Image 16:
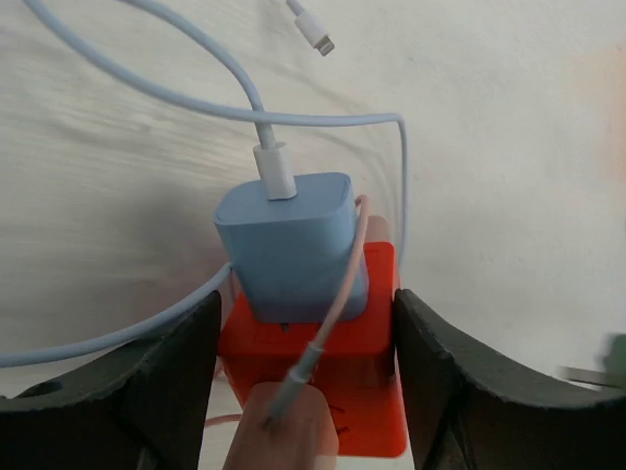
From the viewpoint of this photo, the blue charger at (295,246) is 12.2 centimetres away.
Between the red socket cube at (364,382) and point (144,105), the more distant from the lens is point (144,105).
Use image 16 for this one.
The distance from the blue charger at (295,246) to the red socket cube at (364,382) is 5.1 centimetres.
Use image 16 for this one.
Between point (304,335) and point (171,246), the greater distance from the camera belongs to point (171,246).
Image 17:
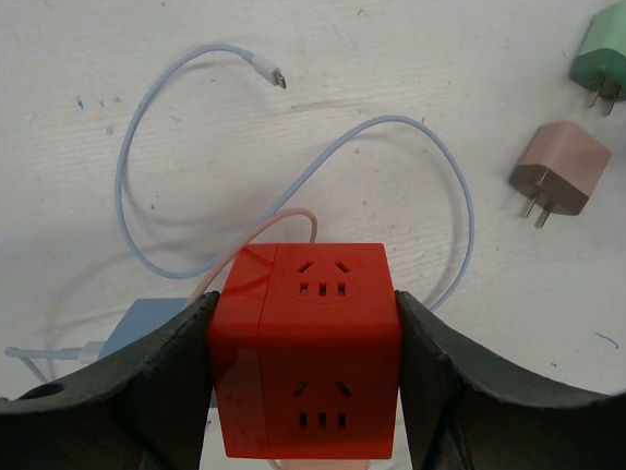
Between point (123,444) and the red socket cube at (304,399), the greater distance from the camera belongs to the red socket cube at (304,399).
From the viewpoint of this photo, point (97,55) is 22.1 centimetres away.
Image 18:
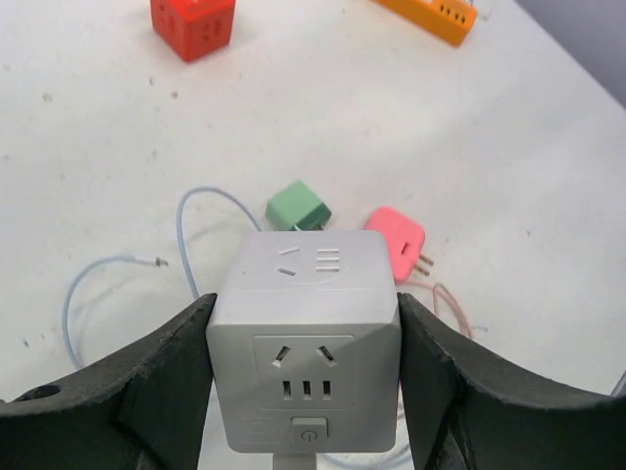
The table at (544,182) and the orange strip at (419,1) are 27.3 centimetres apart.
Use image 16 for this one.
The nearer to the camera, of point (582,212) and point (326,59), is point (326,59).
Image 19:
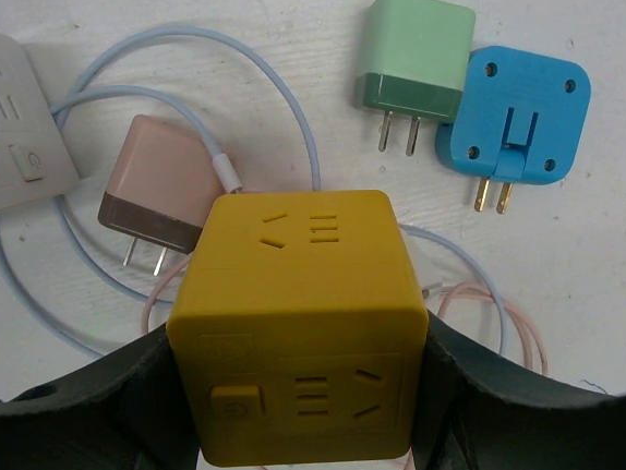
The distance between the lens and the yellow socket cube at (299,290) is 10.0 centimetres.
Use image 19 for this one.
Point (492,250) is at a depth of 21.6 centimetres.
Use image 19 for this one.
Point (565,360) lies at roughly 24.1 centimetres from the camera.
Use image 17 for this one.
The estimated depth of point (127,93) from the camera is 22.5 centimetres.
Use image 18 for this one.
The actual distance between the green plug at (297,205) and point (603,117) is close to 48.2 centimetres.
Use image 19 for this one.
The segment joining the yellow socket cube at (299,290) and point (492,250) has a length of 15.1 centimetres.
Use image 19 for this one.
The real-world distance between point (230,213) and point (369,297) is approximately 5.6 centimetres.
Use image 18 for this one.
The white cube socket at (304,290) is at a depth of 13.2 centimetres.
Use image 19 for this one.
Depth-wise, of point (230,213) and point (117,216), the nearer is point (230,213).
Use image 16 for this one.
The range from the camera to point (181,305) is 12.4 centimetres.
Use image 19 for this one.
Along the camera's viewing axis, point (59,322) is 19.6 centimetres out.
